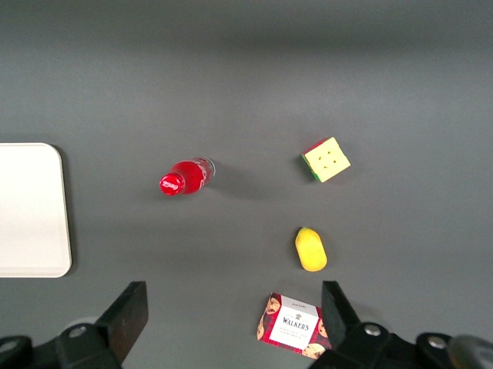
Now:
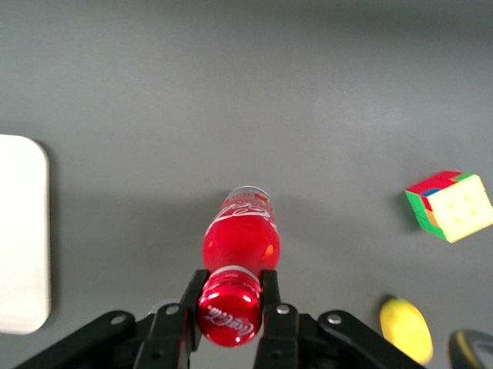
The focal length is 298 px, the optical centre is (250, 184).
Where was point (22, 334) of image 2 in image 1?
[54, 279]
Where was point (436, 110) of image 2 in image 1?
[314, 98]
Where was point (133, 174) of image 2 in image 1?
[119, 160]
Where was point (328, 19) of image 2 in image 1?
[235, 46]
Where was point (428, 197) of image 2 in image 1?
[306, 154]
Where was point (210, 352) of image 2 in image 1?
[184, 280]
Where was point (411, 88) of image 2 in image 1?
[296, 85]
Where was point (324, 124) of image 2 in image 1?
[241, 114]
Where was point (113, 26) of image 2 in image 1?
[96, 64]
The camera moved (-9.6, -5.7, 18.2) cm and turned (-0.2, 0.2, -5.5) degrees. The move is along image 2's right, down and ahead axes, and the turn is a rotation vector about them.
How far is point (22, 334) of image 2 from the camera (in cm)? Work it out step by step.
Match in image 1: (54, 279)
Lens distortion: small
Corrected for the turn = (54, 279) rotated by (0.2, -0.2, 5.5) degrees = (45, 259)
Parallax in y = 259 - 334 = -75 px
Pixels from centre = 259 - 184 = 75 px
Depth = (focal length · move down - pixels from centre · move ahead) / parallax = (298 · (-5.7) - 75 · 18.2) / (-75) = (-1698.6 - 1365) / (-75) = -3063.6 / (-75) = 40.8 cm
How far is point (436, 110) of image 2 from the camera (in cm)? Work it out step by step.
Match in image 1: (314, 98)
Lens distortion: small
Corrected for the turn = (314, 98) rotated by (0.2, -0.2, 5.5) degrees = (321, 103)
Parallax in x = 321 - 436 = -115 px
Pixels from centre = 321 - 250 = 71 px
Depth = (focal length · move right - pixels from centre · move ahead) / parallax = (298 · (-9.6) - 71 · 18.2) / (-115) = (-2860.8 - 1292.2) / (-115) = -4153 / (-115) = 36.1 cm
